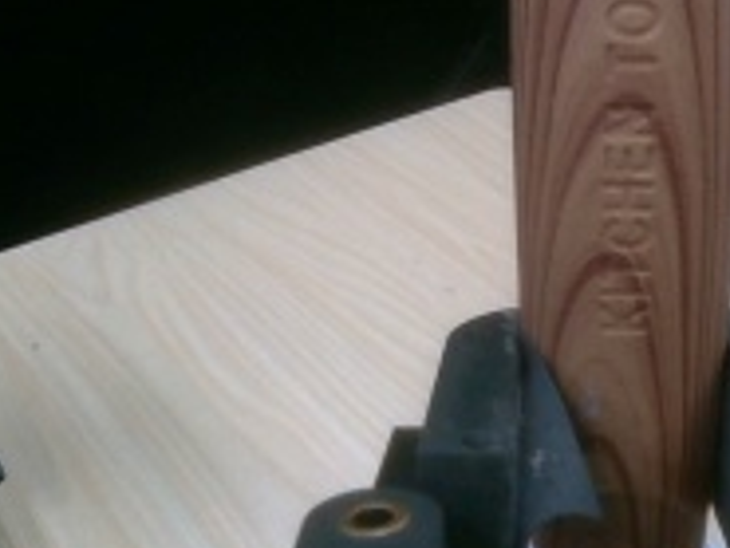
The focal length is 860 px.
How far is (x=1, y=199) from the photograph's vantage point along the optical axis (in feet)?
3.76

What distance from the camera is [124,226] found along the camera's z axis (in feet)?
1.85

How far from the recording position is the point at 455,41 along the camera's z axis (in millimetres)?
1467

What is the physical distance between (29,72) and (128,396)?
75.9 cm

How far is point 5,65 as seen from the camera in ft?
3.53

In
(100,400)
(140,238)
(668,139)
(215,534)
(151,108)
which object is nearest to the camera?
(668,139)

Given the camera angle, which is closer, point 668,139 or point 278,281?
point 668,139

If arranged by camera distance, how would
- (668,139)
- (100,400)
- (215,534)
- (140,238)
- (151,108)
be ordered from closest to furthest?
(668,139) → (215,534) → (100,400) → (140,238) → (151,108)

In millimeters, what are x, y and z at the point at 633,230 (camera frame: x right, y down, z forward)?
(24, -4, 76)

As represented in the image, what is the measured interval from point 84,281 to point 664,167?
0.48 meters

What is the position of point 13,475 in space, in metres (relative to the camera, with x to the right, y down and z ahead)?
(-0.151, 0.090, 0.412)

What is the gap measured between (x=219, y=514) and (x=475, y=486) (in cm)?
32.9

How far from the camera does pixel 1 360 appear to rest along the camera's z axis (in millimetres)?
475

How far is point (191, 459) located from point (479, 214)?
238 millimetres

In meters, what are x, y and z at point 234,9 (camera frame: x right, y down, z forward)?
(-0.162, -0.347, 1.207)

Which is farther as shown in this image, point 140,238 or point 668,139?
point 140,238

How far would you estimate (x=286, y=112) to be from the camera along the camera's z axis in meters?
1.33

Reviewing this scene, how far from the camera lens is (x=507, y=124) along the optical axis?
0.64 m

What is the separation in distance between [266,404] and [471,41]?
3.856 ft

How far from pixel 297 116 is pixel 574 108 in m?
1.30

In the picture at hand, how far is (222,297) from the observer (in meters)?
0.50

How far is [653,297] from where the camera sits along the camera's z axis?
3.02 inches
